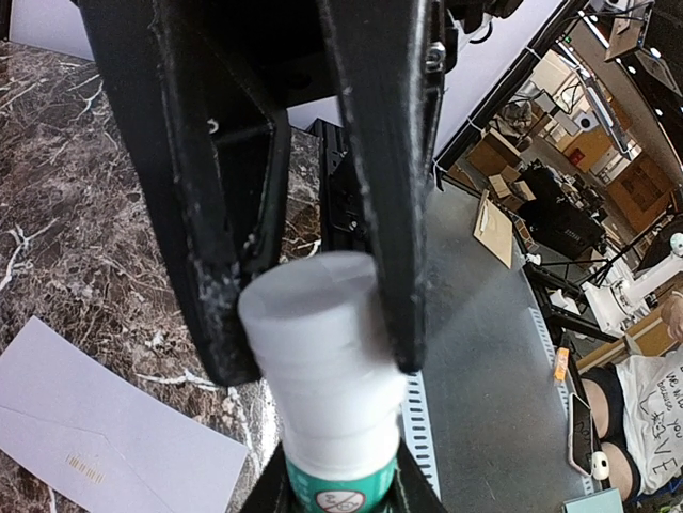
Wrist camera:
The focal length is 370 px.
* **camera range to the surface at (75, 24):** 47.4 cm
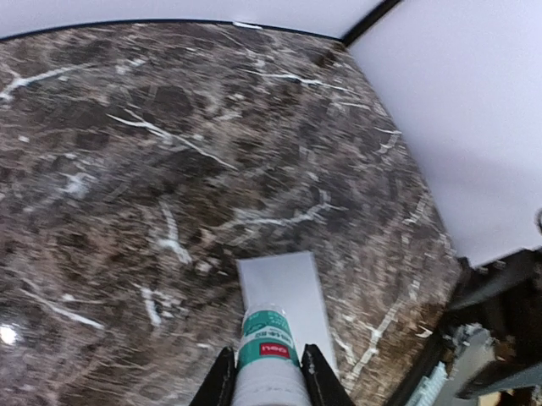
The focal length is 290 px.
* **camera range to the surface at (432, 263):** 55.4 cm
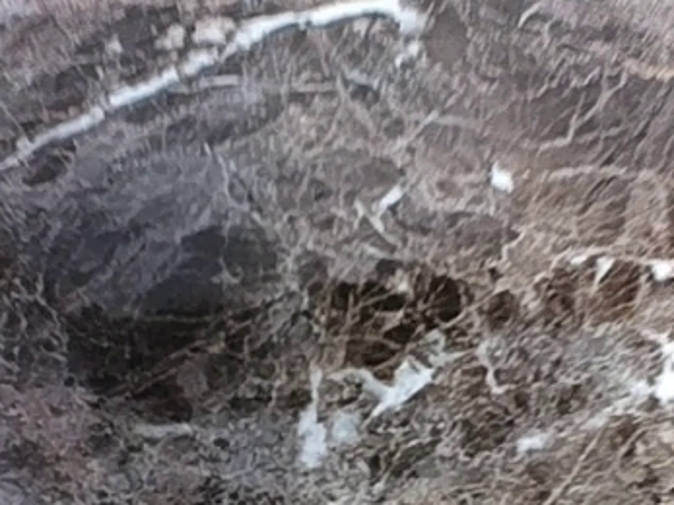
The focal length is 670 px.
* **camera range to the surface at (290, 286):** 19.1 cm
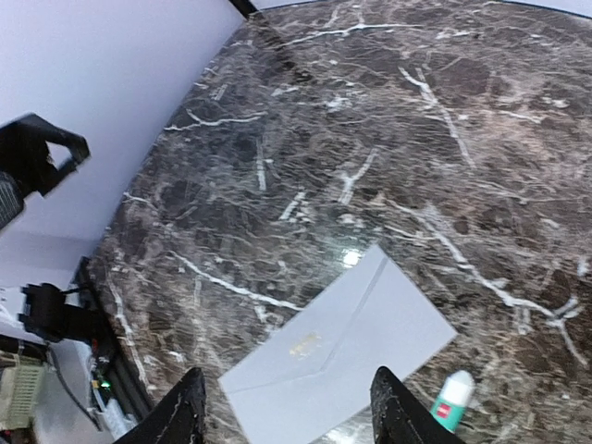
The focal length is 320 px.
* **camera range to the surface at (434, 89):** 30.5 cm
